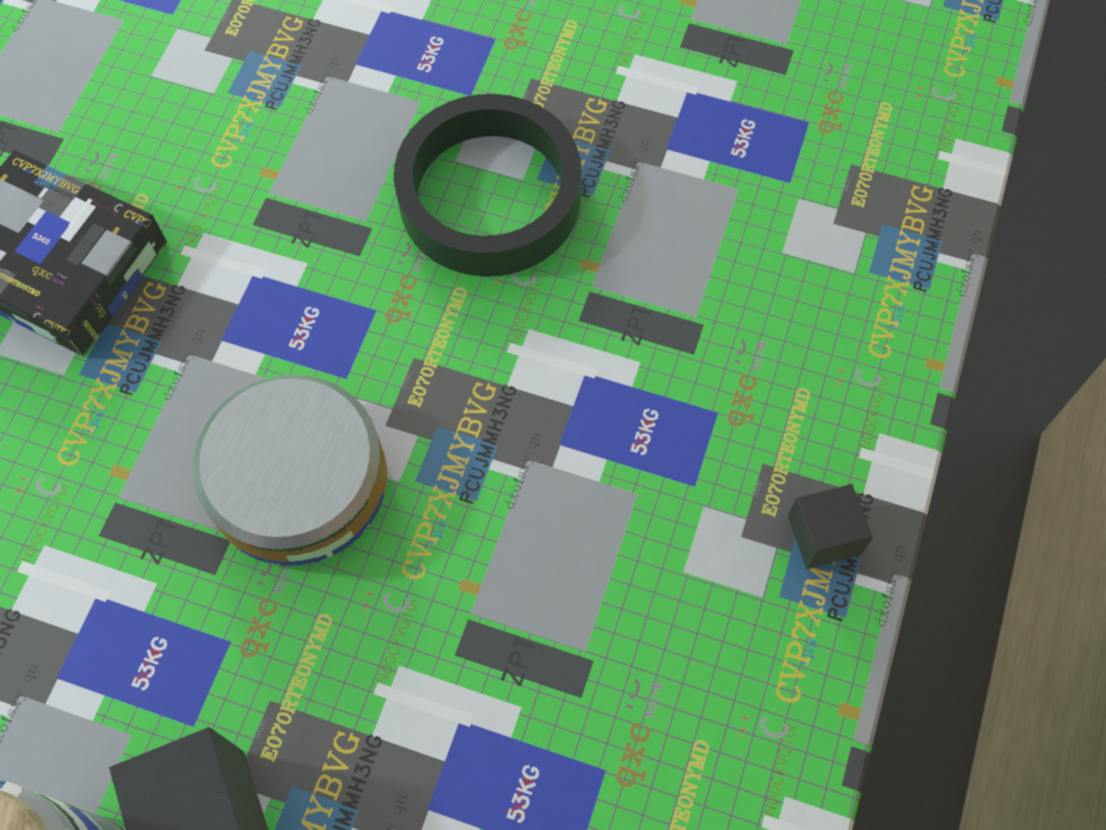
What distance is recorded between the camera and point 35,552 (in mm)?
615

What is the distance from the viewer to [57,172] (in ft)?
2.182

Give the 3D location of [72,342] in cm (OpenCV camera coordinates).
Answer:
(-23.4, -3.5, 63.9)

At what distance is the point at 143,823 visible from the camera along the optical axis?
50.6 cm

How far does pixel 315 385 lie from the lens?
60.9cm

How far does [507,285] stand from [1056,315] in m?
1.054

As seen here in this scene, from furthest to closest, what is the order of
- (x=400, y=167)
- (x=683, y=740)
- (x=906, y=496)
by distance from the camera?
(x=400, y=167) > (x=906, y=496) > (x=683, y=740)

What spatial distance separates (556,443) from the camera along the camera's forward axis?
0.633 metres

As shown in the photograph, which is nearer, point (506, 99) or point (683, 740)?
point (683, 740)

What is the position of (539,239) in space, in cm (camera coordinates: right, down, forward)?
(-0.7, -8.7, 65.2)

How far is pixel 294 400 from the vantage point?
0.605m

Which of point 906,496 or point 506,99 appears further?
point 506,99

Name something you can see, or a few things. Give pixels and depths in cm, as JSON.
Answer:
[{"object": "can", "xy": [290, 469], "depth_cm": 59.2}, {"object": "box", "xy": [67, 253], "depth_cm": 64.6}]

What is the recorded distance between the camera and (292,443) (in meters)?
0.597

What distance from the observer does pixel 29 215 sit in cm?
65.5

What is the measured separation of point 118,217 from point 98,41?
14.0cm

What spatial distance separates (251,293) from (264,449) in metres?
0.108

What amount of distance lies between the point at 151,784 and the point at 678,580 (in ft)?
0.798
